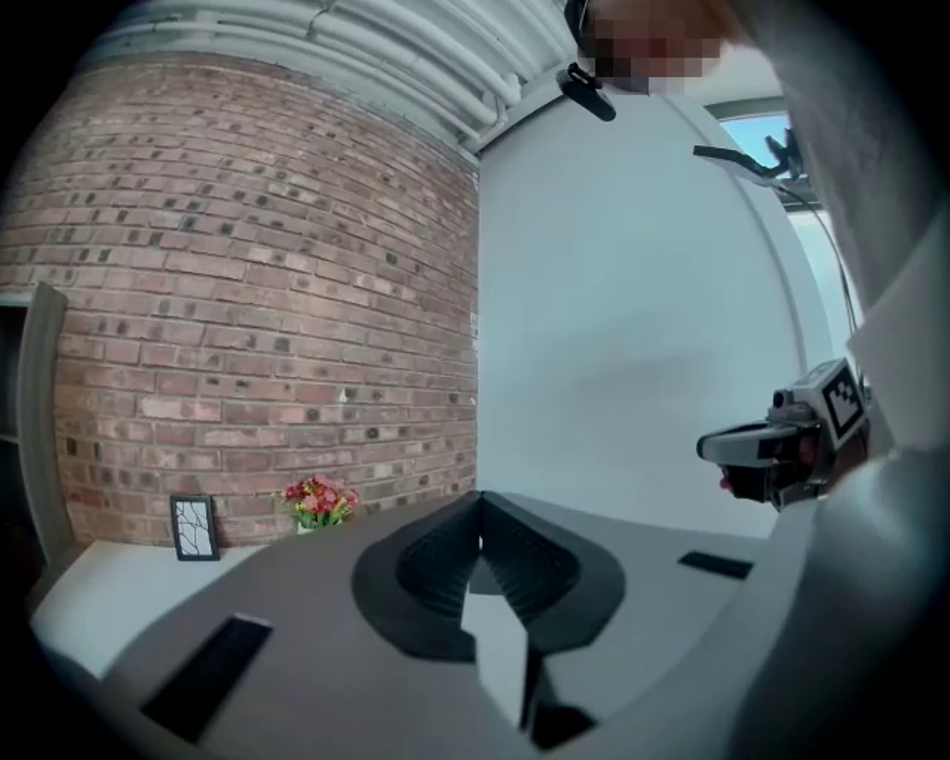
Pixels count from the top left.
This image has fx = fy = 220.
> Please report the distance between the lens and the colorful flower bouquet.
0.416 m.
